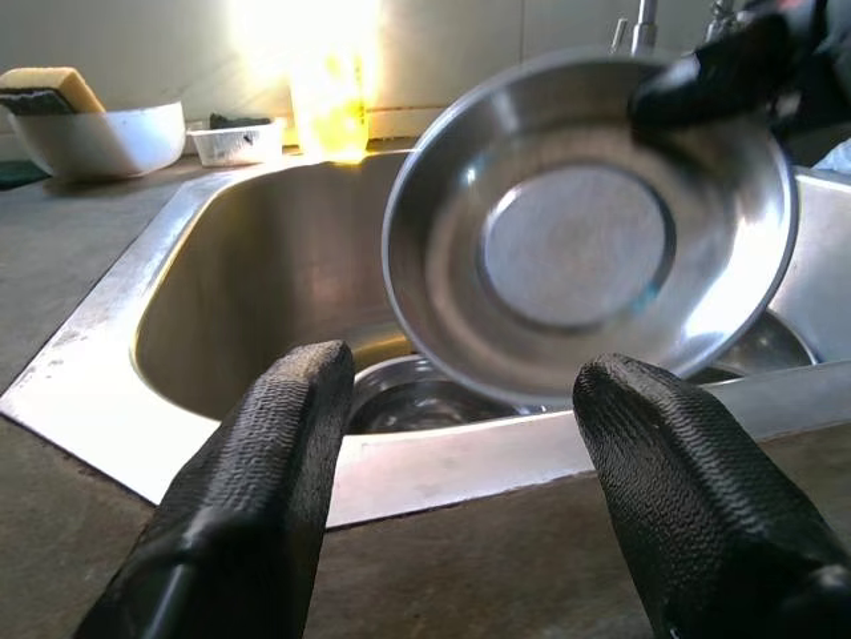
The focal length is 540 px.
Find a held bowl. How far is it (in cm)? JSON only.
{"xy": [585, 240], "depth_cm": 27.1}
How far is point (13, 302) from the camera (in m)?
0.23
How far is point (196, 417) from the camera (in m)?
0.15
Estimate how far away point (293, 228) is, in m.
0.51
